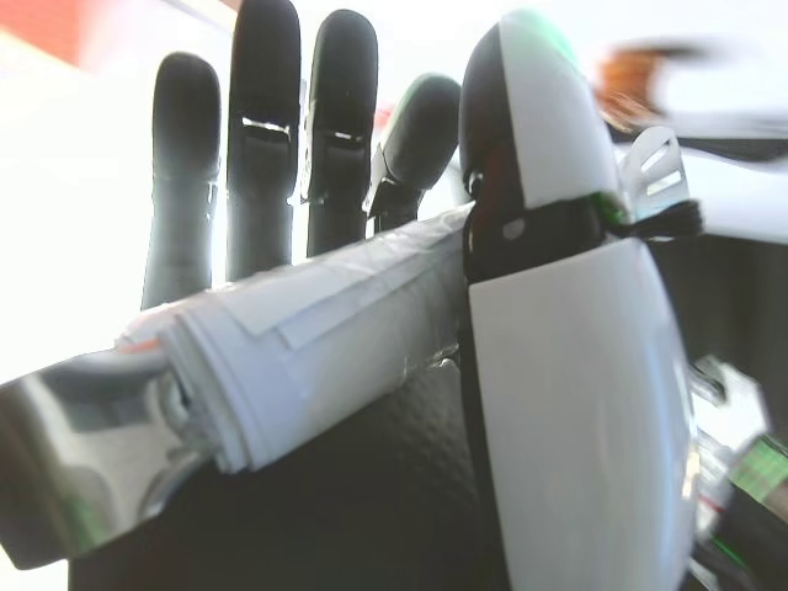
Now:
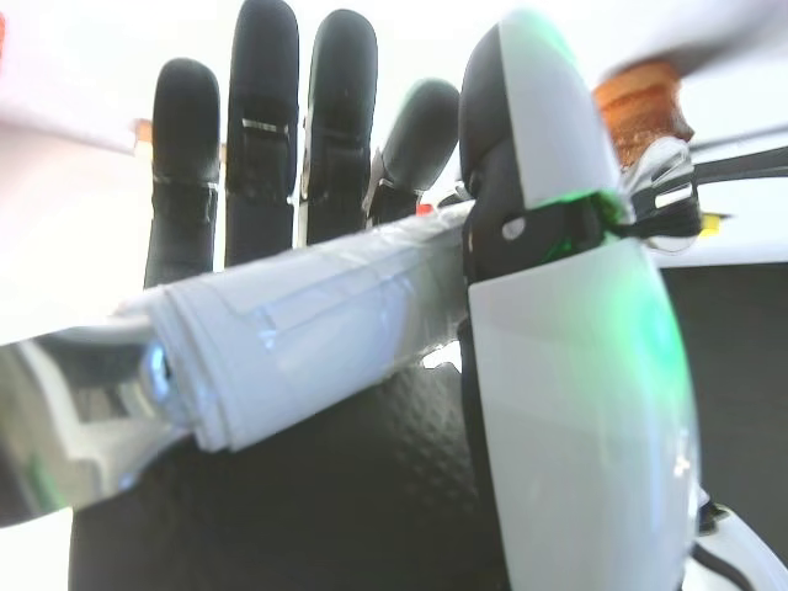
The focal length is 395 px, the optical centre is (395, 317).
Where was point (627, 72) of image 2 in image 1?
[632, 59]
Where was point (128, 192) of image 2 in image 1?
[145, 33]
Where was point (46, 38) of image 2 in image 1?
out of view
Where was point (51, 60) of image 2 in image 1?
out of view
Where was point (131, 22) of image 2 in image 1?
out of view
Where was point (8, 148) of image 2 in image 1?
out of view
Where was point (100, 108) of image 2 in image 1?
out of view
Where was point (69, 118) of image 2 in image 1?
out of view
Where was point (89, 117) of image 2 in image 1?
out of view
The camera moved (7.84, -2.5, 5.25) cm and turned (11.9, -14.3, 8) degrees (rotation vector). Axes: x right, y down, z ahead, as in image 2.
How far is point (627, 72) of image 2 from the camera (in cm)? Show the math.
Match in image 1: (632, 59)
Lens distortion: too large to triangulate
Estimated depth ≈ 16.6 cm
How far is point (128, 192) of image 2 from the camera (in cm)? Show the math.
Match in image 1: (145, 33)
Lens distortion: too large to triangulate
Estimated depth ≈ 29.8 cm
